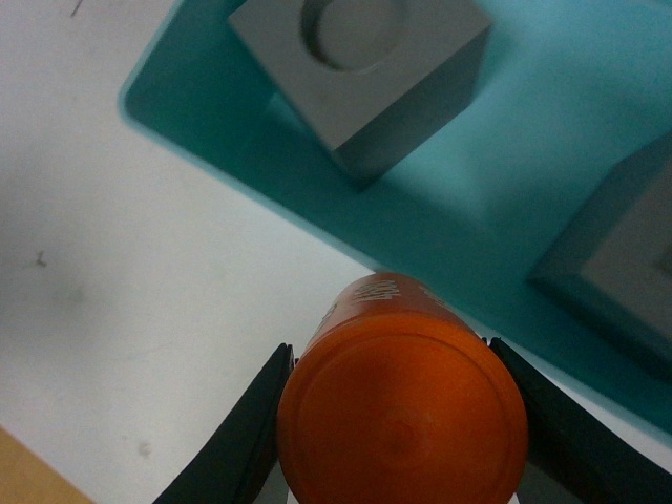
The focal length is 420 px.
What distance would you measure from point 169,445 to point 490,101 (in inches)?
11.94

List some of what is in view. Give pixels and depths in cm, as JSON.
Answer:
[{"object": "orange cylinder", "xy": [401, 415], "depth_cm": 7.3}, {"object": "recessed cube", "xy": [362, 68], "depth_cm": 19.8}]

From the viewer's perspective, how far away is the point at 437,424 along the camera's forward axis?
2.88 inches

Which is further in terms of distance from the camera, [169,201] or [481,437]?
[169,201]

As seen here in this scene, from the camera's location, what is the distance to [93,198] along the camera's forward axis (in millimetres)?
301

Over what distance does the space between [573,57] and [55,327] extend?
39.0 cm

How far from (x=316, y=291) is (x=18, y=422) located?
230mm

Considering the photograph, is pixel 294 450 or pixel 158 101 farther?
pixel 158 101

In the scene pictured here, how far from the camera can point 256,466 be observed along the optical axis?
0.219 ft

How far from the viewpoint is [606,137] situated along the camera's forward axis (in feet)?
0.816

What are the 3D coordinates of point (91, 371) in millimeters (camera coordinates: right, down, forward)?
(-168, 79, 285)

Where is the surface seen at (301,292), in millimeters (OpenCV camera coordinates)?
(-23, 23, 271)

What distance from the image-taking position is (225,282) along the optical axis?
0.914 ft

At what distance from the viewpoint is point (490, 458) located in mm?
73

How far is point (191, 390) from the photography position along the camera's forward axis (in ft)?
0.898

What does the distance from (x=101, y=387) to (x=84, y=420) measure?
0.025 metres

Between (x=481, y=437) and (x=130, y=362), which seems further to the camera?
(x=130, y=362)

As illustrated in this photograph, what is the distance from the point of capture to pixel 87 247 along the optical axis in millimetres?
296
